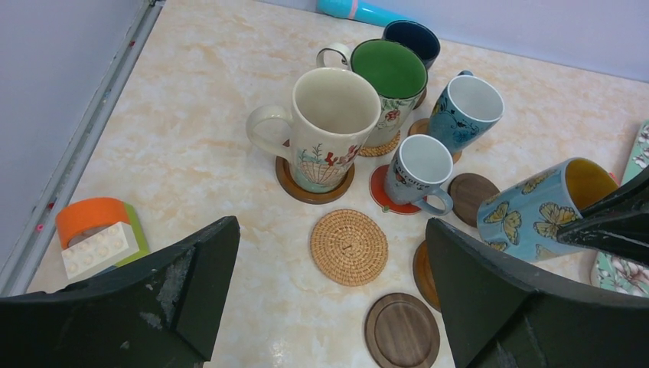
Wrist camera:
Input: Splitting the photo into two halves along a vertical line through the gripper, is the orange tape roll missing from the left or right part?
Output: right
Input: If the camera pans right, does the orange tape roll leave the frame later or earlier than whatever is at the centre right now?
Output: earlier
